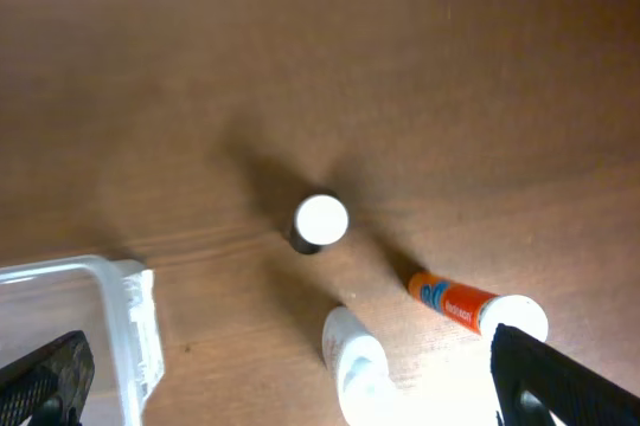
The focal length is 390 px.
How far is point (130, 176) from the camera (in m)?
0.345
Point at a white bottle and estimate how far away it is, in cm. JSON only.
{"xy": [370, 400], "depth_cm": 22.1}
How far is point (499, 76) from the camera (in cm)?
34.7
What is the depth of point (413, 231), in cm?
34.0
